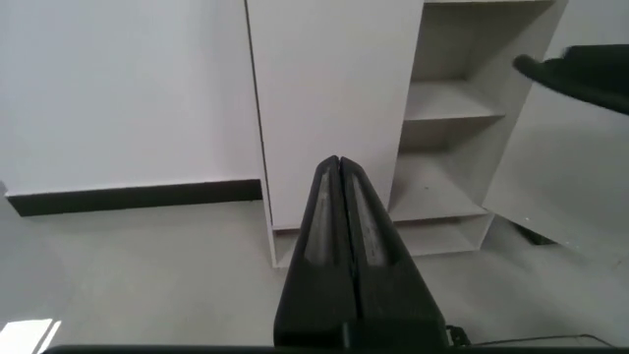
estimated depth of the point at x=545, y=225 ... 530 millimetres
